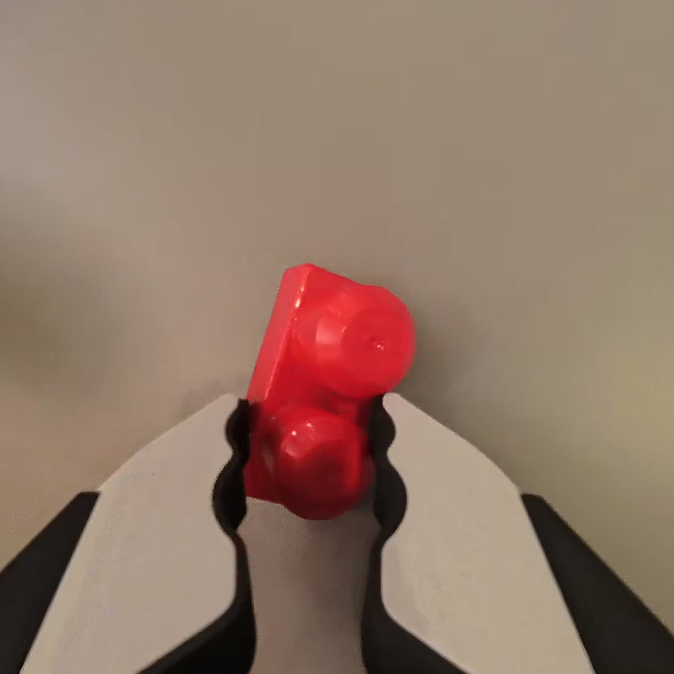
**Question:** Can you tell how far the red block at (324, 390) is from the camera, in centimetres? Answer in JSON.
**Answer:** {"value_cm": 12.9}

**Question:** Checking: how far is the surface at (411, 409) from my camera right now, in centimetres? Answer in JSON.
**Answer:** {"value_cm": 11.8}

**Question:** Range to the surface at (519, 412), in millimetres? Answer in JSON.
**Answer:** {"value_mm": 149}

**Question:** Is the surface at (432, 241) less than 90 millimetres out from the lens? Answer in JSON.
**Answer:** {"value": false}

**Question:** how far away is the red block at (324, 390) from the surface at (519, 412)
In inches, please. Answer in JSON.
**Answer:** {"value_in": 2.4}

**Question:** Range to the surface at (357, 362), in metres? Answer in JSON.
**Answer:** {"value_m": 0.121}

